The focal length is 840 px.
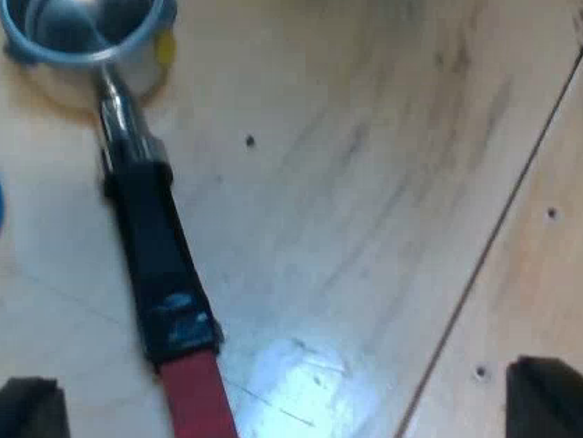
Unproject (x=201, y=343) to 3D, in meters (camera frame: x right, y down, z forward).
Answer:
(-0.030, 0.041, 0.278)

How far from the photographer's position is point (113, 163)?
0.987 ft

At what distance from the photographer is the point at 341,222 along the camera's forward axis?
12.80 inches

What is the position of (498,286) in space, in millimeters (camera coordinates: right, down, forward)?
(78, 26, 321)

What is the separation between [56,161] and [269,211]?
8.4 cm

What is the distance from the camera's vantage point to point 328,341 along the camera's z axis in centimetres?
31.0

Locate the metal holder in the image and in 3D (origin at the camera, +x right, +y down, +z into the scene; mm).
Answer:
(87, 7), at (-78, -81, 325)

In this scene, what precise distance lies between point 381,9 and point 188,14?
0.080 meters

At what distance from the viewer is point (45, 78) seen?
30.8 centimetres

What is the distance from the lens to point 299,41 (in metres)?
0.349

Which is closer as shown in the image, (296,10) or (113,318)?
(113,318)

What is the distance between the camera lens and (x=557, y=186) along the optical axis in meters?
0.336

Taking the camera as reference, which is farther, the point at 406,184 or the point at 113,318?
the point at 406,184

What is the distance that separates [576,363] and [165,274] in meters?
0.154

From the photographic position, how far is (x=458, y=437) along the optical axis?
11.85 inches

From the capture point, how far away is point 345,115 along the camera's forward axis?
34.0cm

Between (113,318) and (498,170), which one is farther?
(498,170)

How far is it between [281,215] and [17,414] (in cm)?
22.8
